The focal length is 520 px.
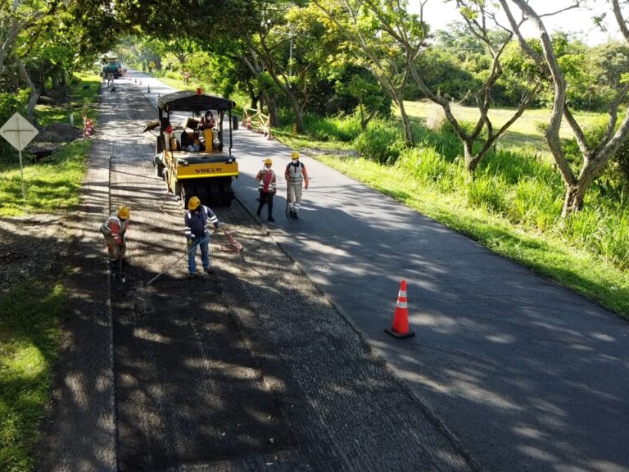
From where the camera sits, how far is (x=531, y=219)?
532 inches

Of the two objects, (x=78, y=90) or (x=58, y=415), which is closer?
(x=58, y=415)

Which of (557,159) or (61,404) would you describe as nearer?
(61,404)

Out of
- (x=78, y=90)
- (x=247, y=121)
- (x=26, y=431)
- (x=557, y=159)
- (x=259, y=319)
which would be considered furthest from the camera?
(x=78, y=90)

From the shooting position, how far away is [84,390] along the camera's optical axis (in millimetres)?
5917

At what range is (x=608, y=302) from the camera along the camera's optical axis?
8926 mm

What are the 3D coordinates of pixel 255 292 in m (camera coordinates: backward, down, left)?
(-8.80, 0.96, 1.01)

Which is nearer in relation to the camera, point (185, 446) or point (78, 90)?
point (185, 446)

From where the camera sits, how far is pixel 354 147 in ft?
79.8

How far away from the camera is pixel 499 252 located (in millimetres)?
11281

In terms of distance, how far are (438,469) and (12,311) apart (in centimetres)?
645

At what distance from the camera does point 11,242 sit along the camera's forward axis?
34.8 ft

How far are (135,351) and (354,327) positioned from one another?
3158 millimetres

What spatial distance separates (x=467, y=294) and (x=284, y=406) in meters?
4.55

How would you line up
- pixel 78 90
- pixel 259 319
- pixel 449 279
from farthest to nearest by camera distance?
1. pixel 78 90
2. pixel 449 279
3. pixel 259 319

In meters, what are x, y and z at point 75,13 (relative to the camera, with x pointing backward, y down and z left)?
(-11.87, -5.27, 5.66)

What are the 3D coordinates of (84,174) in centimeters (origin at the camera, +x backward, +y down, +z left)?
(-1726, -213, 791)

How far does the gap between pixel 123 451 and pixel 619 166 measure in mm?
15672

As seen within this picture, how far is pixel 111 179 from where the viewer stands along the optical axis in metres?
16.6

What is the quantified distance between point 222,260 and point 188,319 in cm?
251

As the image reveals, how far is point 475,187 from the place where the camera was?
15317mm

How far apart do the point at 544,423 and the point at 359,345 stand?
2.42 m

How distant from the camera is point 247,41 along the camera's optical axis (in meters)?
25.8
